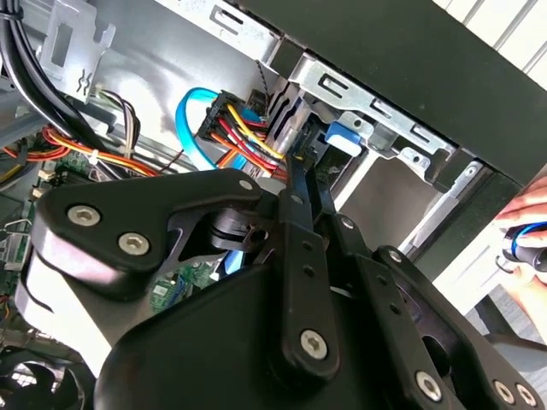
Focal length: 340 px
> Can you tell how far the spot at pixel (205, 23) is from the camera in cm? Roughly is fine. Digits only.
12
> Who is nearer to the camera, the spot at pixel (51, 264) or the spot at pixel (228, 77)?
spot at pixel (51, 264)
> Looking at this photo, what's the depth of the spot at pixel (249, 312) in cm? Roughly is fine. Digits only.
7
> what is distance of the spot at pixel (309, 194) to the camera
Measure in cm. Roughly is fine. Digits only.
15
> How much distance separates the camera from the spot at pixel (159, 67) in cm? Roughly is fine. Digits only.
28
